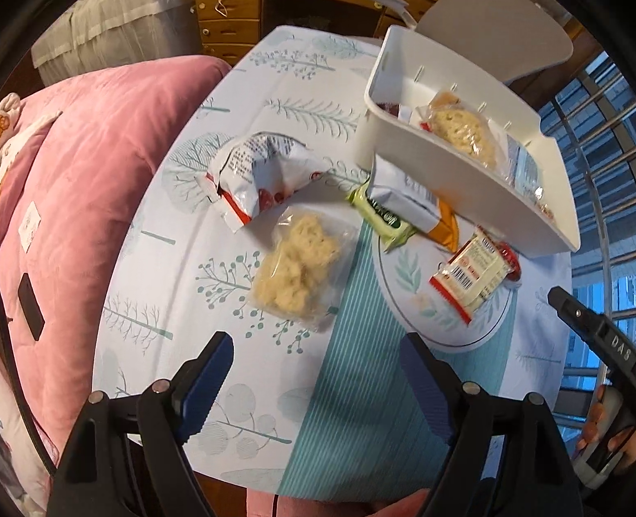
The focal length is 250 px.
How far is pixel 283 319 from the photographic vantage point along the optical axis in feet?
0.66

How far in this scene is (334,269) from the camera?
216 mm

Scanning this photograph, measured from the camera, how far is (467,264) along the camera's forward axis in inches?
8.44

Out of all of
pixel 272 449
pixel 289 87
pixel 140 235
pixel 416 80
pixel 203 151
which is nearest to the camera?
pixel 272 449

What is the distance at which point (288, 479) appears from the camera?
6.40 inches

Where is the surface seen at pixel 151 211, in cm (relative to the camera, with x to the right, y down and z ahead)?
(-16.1, -4.8, 20.4)

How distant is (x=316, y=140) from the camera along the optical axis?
0.814 feet

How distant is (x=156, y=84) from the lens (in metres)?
0.37

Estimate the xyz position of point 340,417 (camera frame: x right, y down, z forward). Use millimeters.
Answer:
(20, 137, 186)

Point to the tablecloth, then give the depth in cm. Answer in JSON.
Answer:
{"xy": [241, 99], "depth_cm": 25.1}

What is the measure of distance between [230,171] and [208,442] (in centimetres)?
22.8

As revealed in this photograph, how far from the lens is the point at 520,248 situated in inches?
9.65

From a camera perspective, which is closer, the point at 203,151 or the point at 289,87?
the point at 203,151

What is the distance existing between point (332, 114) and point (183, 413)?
30.2 centimetres

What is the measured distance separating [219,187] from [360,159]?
134 mm

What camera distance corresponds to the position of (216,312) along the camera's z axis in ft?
0.63

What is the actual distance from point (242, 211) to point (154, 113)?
42.1 centimetres

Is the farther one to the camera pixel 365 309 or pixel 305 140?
pixel 305 140
